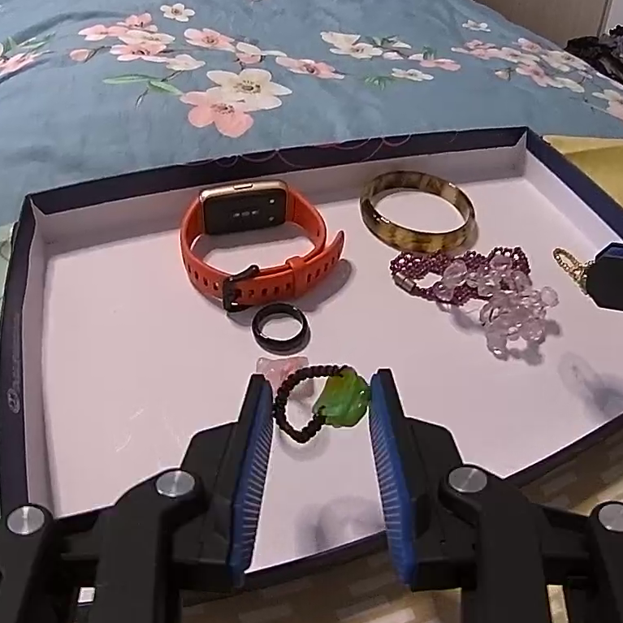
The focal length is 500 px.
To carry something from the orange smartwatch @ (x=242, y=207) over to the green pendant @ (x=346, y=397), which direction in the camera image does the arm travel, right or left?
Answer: Right
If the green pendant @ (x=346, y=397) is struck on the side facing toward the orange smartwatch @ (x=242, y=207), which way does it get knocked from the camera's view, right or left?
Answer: Right
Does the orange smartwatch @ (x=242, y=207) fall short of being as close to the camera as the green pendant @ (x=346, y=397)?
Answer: Yes
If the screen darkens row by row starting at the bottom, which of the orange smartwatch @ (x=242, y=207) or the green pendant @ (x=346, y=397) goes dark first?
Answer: The green pendant
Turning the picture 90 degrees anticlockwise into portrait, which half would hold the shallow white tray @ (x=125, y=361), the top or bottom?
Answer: Bottom
